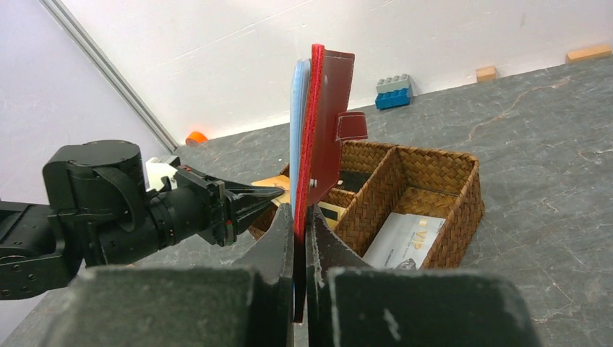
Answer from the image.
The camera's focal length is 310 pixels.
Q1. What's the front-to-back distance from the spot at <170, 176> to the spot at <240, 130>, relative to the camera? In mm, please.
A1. ~515 mm

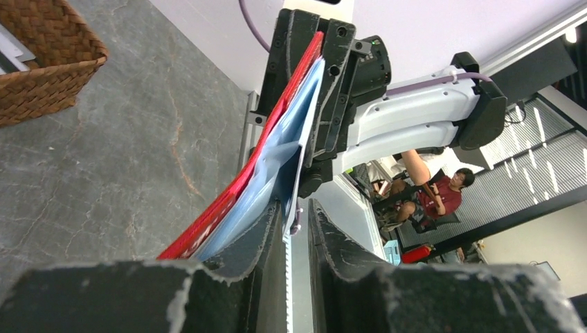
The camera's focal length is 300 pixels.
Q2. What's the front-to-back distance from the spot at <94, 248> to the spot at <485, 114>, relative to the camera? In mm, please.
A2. ~133 mm

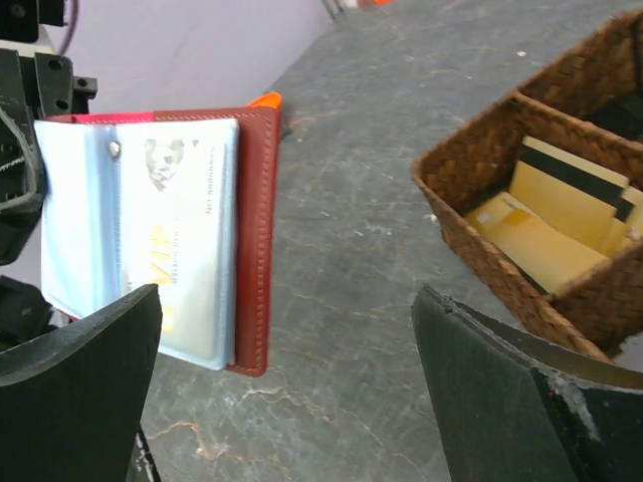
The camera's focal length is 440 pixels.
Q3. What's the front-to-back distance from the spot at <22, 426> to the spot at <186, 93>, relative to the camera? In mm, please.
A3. ~726 mm

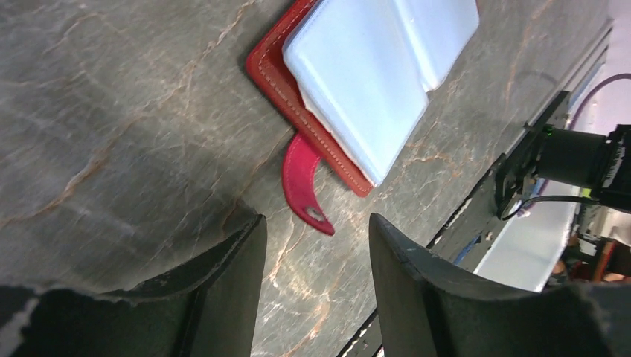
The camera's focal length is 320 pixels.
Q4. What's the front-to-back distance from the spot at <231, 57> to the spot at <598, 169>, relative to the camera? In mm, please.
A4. ~216 mm

